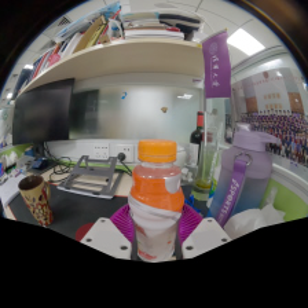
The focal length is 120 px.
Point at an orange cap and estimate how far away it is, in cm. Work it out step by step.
Location: (157, 151)
Edge pixels: (138, 151), (176, 151)
Span in pixels = 176 - 138 = 38 px
Physical span: about 3.2 cm
Distance from the camera = focal length * physical span / span in pixels = 120 * 3.2 / 38 = 10.1 cm
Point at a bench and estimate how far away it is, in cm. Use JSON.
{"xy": [83, 202], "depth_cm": 27.6}
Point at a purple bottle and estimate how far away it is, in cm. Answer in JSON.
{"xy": [242, 172], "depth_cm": 12.8}
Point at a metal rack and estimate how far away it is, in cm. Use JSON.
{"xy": [87, 179], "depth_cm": 42.6}
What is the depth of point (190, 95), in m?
0.50
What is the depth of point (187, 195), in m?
0.36
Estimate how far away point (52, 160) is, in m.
0.50
